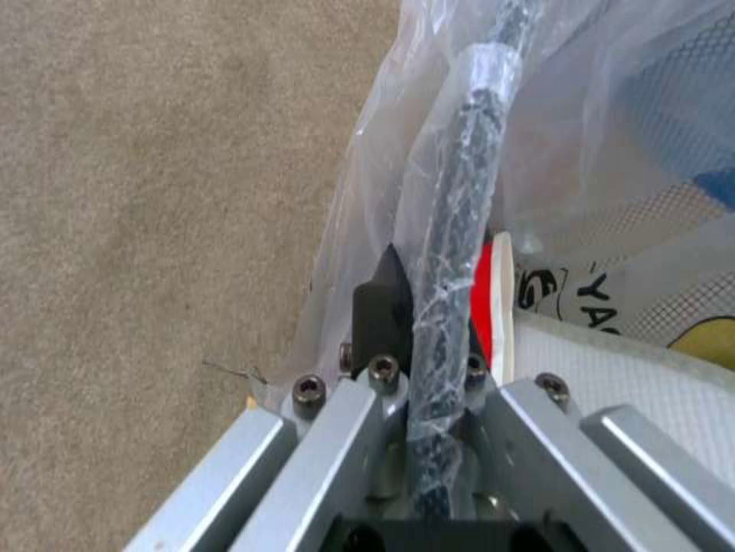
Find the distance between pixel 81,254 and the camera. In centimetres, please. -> 33.4 centimetres.
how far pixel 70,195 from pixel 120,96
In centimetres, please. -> 8.7 centimetres.
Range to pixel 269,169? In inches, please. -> 15.9 inches.
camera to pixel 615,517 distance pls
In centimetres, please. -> 6.2 centimetres.
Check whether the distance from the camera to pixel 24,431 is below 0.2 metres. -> No.
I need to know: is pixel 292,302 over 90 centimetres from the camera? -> No.
